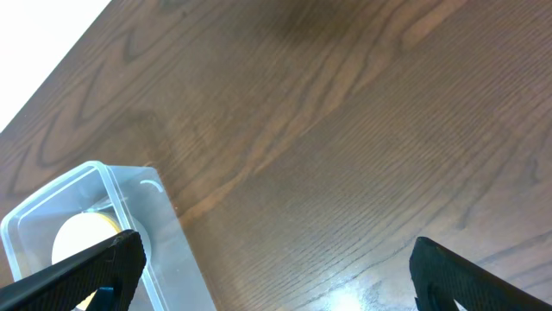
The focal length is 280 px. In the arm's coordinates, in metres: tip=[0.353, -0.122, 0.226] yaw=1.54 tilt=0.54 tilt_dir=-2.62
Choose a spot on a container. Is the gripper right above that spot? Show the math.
Container: at (119, 191)
Going straight down, the gripper lands at: (336, 190)
Gap right in the picture ≈ -0.226 m
Gap up in the picture ≈ -0.001 m
Picture right, in the arm's axes = (cos(yaw), sin(yaw)) = (cos(1.54), sin(1.54)) = (0.031, 1.000)
Picture up, in the arm's axes = (-sin(yaw), cos(yaw)) = (-1.000, 0.031)
Move = gap right · picture right + gap up · picture up = -0.226 · (0.031, 1.000) + (-0.001) · (-1.000, 0.031) = (-0.006, -0.226) m
Target = tip + move = (0.353, -0.122) + (-0.006, -0.226) = (0.347, -0.348) m
Distance to move = √((-0.006)² + (-0.226)²) = 0.226 m
Lined up (within 0.02 m)? 0.226 ≥ 0.02, so no
